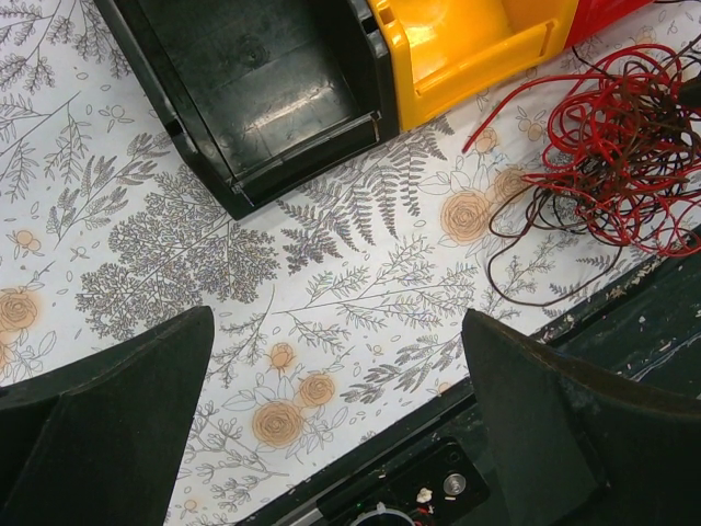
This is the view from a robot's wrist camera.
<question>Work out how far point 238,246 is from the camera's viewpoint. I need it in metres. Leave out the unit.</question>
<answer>0.306</answer>
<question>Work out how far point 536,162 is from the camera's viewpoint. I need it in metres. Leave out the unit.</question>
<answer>0.321</answer>
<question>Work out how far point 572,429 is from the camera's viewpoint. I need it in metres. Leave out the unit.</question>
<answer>0.080</answer>
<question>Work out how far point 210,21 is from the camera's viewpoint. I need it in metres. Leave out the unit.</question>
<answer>0.274</answer>
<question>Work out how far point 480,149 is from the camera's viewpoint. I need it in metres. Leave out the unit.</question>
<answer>0.314</answer>
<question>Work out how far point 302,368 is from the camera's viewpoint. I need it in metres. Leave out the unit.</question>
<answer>0.329</answer>
